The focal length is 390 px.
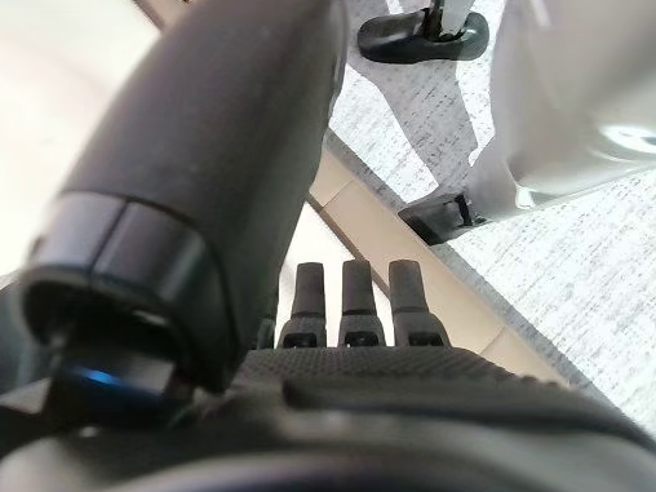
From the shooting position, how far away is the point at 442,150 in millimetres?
620

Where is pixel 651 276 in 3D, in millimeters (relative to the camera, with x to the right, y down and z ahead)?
(443, 43, 572)

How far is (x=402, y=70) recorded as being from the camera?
0.633m

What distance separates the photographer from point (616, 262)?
579 mm

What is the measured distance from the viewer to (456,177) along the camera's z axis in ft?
2.023

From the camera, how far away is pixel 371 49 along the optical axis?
627 mm

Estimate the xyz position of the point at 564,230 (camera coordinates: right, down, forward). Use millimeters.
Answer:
(337, -22, 589)

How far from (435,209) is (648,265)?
0.961 ft

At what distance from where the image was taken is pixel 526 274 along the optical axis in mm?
596

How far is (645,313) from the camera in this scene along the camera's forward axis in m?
0.573

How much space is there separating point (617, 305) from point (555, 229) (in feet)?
0.436

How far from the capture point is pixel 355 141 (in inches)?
25.41

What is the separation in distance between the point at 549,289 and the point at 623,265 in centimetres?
9.9

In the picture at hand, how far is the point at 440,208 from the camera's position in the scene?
1.936 ft

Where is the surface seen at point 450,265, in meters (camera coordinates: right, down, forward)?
(0.185, 0.029, 0.613)
